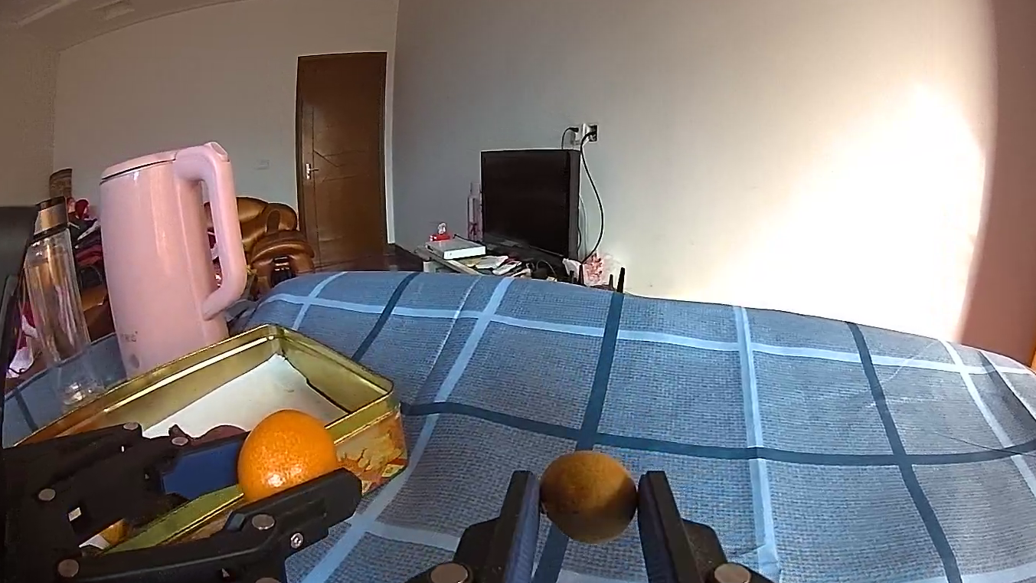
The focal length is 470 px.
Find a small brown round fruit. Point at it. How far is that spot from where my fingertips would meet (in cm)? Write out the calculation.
Where the fingertips would meet: pixel (588, 492), depth ~ 12.9 cm
Small brown round fruit: pixel (589, 507), depth ~ 11.6 cm
Forward = object depth - fingertip depth = 11.6 - 12.9 = -1.3 cm
Right of the fingertips ~ 0.0 cm
Down from the fingertips ~ 0.0 cm
Total distance = sqrt(forward**2 + right**2 + down**2) = sqrt((-1.3)**2 + 0.0**2 + 0.0**2) = 1.3 cm
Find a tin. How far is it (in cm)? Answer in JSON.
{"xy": [350, 381], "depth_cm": 29.7}
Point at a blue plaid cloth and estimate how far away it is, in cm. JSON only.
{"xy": [809, 450], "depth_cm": 27.7}
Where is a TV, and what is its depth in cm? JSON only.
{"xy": [530, 208], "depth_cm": 193.9}
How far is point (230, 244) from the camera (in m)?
0.333
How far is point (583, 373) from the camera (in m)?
0.348
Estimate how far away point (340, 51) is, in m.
3.164
